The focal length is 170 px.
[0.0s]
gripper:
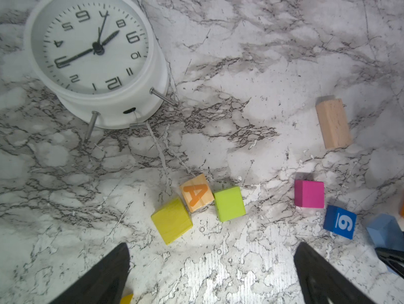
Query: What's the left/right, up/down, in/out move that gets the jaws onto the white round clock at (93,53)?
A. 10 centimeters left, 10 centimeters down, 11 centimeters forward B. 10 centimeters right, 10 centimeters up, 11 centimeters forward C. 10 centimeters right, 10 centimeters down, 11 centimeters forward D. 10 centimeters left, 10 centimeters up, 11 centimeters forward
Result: D
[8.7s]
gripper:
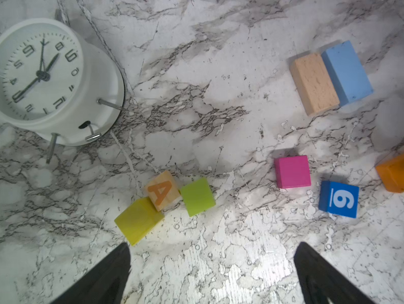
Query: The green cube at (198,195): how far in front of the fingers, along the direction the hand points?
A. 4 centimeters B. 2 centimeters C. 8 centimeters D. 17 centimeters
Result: C
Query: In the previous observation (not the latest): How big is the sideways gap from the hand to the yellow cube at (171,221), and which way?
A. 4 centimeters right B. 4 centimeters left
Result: B
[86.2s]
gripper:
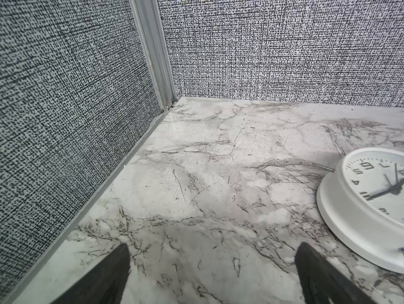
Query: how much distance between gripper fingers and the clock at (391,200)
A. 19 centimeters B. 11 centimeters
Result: A
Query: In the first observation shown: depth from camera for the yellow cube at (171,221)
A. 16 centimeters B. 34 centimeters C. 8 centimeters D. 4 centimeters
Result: A
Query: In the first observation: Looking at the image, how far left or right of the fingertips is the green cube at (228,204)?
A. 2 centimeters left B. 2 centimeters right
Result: B
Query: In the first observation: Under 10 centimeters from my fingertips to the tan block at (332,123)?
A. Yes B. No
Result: B
